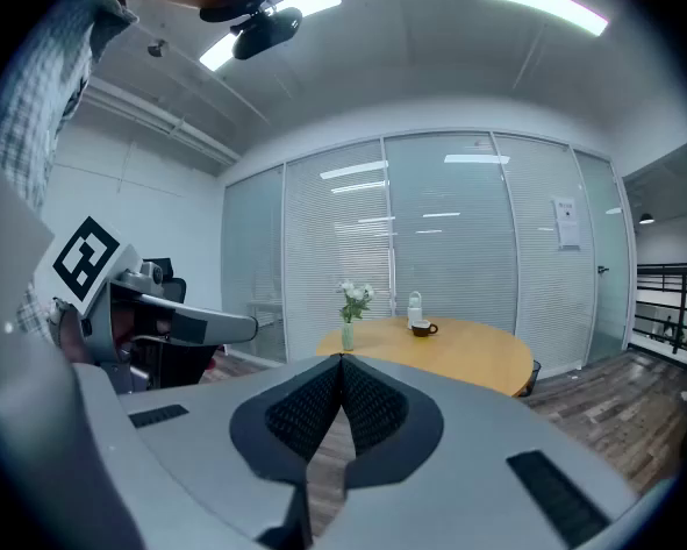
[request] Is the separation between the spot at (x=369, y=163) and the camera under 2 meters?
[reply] Yes.
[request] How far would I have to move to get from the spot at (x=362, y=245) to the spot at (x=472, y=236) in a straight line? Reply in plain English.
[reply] The actual distance between the spot at (x=362, y=245) and the spot at (x=472, y=236) is close to 0.9 meters.
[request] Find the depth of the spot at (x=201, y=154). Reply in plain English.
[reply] The depth of the spot at (x=201, y=154) is 1.9 meters.
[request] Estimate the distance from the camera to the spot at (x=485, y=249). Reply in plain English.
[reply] From the viewpoint of this photo, the spot at (x=485, y=249) is 1.2 meters away.
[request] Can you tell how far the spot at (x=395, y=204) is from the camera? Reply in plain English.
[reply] The scene depth at the spot at (x=395, y=204) is 1.4 meters.
